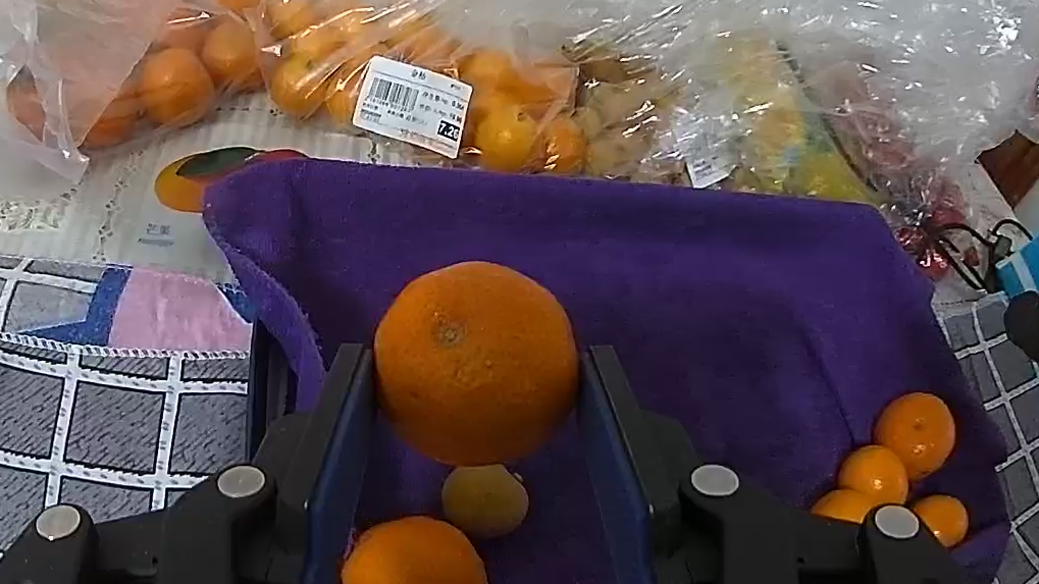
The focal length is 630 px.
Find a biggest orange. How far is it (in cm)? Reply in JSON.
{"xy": [476, 343], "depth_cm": 10.8}
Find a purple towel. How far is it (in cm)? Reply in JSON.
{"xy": [766, 321], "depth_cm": 28.3}
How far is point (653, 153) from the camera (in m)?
0.31
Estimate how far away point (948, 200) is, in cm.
34.4
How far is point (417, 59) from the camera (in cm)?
30.3
